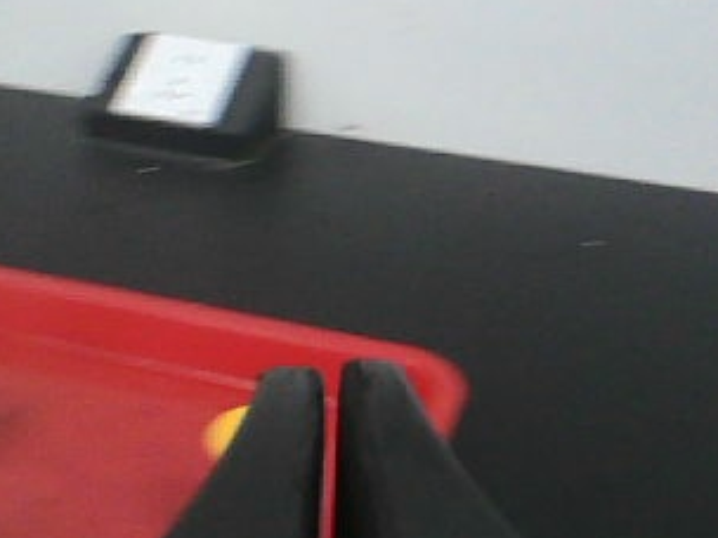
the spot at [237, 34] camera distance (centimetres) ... 97.7
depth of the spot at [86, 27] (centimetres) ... 102.0
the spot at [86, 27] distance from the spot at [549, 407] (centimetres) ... 58.9
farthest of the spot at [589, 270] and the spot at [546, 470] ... spot at [589, 270]
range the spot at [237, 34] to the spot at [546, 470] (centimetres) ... 52.6
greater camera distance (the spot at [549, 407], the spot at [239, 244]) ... spot at [239, 244]
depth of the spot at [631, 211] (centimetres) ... 87.0
